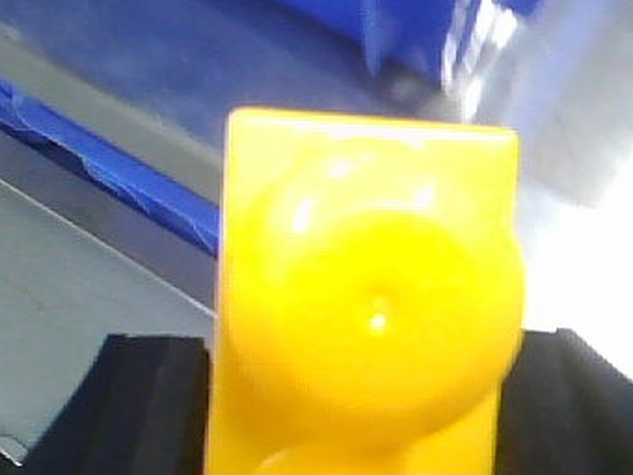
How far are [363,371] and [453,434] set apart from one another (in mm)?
18

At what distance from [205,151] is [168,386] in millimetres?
151

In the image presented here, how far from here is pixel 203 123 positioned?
0.813ft

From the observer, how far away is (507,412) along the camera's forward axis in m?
0.106

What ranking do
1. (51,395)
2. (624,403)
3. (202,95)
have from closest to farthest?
1. (624,403)
2. (202,95)
3. (51,395)

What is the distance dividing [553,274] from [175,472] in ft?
0.531

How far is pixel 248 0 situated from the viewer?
263 mm

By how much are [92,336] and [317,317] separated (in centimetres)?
129.8

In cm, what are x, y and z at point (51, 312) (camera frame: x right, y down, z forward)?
(-37.5, 10.4, 134.0)

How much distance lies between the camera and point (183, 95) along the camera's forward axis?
0.250 meters

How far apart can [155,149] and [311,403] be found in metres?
0.188

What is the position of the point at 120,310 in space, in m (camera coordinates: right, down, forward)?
(-0.278, 0.102, 1.338)

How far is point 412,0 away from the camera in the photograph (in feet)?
0.726

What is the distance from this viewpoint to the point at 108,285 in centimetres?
134.7

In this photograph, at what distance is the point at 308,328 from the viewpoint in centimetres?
7.9

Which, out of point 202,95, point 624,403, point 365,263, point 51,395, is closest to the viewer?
point 365,263

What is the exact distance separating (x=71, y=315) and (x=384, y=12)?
117.8 centimetres

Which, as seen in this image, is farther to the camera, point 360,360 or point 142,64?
point 142,64

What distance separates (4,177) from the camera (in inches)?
33.52

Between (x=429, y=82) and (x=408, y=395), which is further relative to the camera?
(x=429, y=82)

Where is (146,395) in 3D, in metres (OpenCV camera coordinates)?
(-0.018, 0.017, 0.101)

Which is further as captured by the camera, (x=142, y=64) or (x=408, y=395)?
(x=142, y=64)

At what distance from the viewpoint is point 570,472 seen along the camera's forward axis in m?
0.096
